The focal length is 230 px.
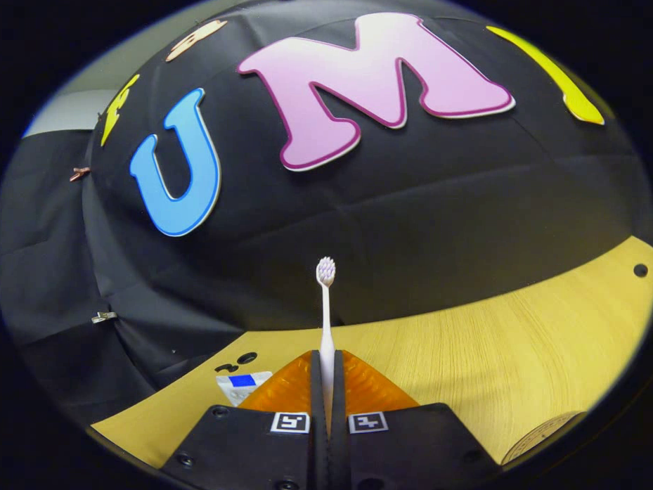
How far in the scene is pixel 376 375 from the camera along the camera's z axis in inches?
3.96

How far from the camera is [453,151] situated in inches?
9.74

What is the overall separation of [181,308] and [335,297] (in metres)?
0.453

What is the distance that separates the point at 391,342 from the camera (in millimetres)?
320

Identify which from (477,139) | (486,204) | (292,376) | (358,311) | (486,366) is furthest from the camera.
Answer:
(358,311)

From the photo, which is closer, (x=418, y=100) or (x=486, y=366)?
(x=486, y=366)

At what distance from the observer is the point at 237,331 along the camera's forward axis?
21.49 inches

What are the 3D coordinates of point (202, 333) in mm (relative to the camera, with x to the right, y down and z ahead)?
(-356, 287, 536)

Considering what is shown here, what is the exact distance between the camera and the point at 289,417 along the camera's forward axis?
60 millimetres

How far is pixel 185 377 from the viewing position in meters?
0.360

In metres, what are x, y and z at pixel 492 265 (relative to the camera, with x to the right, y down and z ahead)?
(0.271, 0.034, 0.296)

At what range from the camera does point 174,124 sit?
1.040 ft

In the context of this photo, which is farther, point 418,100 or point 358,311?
point 358,311

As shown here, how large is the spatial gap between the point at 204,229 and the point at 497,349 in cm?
54.8

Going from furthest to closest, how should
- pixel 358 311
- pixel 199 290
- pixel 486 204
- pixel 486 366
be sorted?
pixel 199 290 → pixel 358 311 → pixel 486 204 → pixel 486 366

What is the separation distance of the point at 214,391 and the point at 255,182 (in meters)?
0.438

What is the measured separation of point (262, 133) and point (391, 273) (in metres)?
0.331

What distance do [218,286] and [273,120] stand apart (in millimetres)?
413

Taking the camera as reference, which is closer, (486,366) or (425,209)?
(486,366)

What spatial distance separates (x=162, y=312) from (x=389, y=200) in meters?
0.686

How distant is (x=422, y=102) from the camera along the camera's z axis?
0.226 m

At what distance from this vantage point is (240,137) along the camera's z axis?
32.0 centimetres

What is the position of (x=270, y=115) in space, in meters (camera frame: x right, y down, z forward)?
(-0.084, -0.230, 0.292)
